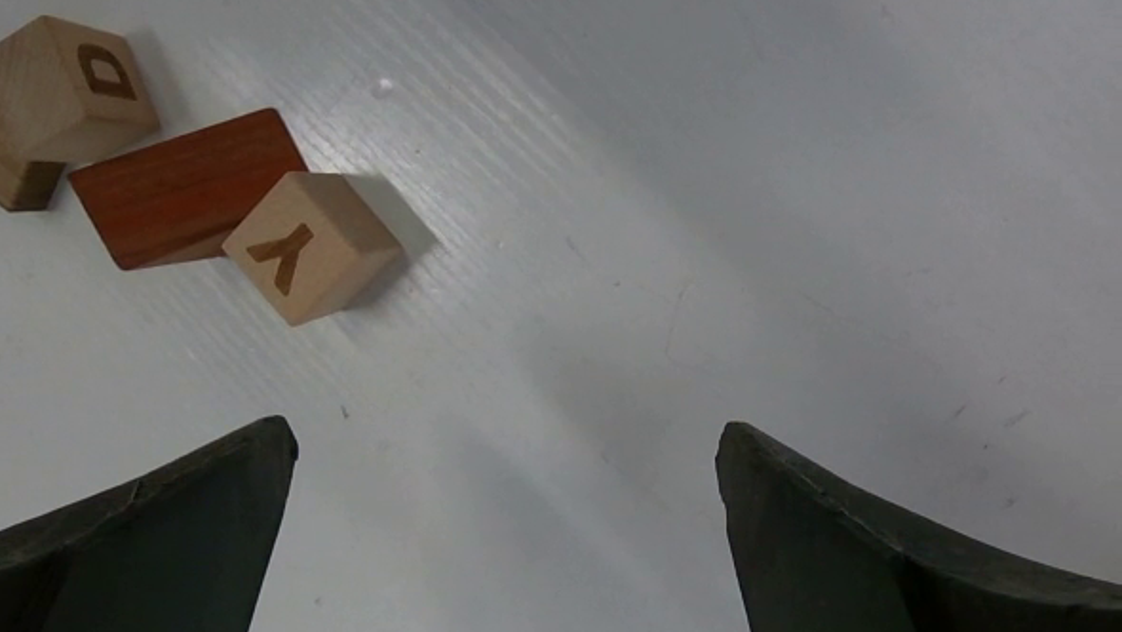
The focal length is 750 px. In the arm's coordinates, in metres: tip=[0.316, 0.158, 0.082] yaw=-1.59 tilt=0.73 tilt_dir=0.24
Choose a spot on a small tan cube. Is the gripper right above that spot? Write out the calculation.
Small tan cube: at (312, 244)
Spot straight below the gripper: (567, 365)
Gap right in the picture ≈ -0.063 m
Gap up in the picture ≈ 0.036 m
Picture right, in the arm's axes = (cos(yaw), sin(yaw)) = (cos(-1.59), sin(-1.59)) = (-0.019, -1.000)
Picture up, in the arm's axes = (-sin(yaw), cos(yaw)) = (1.000, -0.019)
Move = gap right * picture right + gap up * picture up = -0.063 * (-0.019, -1.000) + 0.036 * (1.000, -0.019) = (0.037, 0.062) m
Target = tip + move = (0.316, 0.158) + (0.037, 0.062) = (0.353, 0.220) m
Length of the move = sqrt(0.037^2 + 0.062^2) = 0.072 m
Lined up (within 0.02 m)? 0.072 >= 0.02, so no
